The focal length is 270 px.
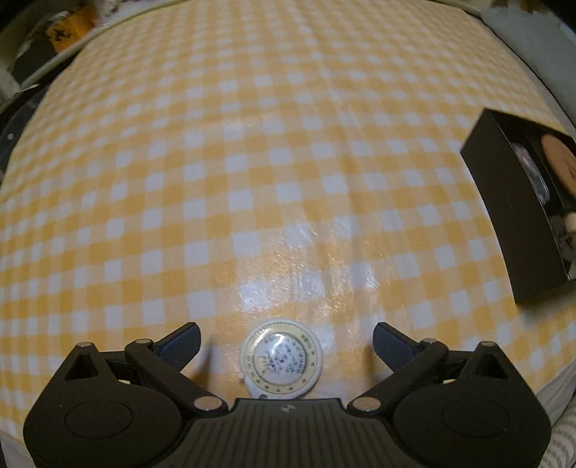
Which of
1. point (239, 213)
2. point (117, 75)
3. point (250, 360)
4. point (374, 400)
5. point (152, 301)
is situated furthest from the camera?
point (117, 75)

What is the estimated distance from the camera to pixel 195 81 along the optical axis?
250 millimetres

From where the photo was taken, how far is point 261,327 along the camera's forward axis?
0.160 meters

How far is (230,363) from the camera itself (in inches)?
6.55

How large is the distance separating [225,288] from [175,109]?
0.205 m

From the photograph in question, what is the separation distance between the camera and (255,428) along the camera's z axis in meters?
0.052

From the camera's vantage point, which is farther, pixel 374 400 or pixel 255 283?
pixel 255 283

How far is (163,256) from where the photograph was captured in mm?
191

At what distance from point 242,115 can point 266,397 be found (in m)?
0.244

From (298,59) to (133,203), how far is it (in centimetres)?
25.2

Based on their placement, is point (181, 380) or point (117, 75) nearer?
point (181, 380)

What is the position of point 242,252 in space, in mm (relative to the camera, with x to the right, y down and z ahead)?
(-32, -7, 192)

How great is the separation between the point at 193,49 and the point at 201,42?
0.071 feet

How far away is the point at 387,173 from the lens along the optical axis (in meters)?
0.216

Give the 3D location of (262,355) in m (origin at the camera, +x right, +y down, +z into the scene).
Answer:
(-0.015, 0.056, 0.154)

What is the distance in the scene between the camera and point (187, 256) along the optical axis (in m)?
0.191

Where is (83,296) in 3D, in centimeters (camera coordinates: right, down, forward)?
(-17.4, 2.9, 18.0)

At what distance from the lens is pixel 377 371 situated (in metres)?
0.163

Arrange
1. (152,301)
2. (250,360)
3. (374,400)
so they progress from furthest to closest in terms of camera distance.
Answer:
1. (152,301)
2. (250,360)
3. (374,400)

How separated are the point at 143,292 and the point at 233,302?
7.2 cm

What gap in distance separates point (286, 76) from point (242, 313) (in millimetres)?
257

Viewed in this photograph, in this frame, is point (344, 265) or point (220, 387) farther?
point (344, 265)

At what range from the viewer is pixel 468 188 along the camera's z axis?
21.1cm
